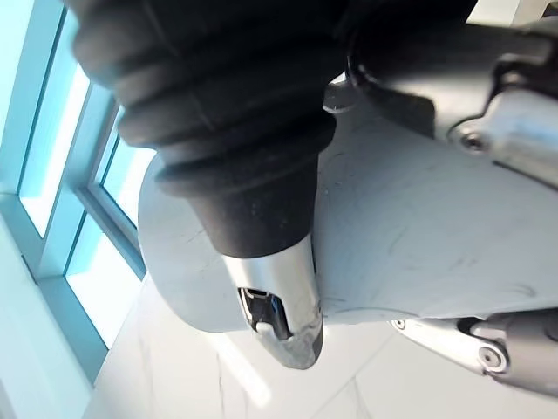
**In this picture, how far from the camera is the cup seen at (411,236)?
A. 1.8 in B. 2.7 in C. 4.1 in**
B

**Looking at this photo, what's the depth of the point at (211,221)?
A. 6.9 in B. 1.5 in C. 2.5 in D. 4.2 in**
C

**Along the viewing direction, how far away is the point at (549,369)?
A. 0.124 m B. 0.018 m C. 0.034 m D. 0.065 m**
D

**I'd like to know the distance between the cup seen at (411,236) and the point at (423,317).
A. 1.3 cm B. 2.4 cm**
B

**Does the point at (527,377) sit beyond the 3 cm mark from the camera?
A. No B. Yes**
B

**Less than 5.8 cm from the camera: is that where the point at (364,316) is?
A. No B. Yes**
A

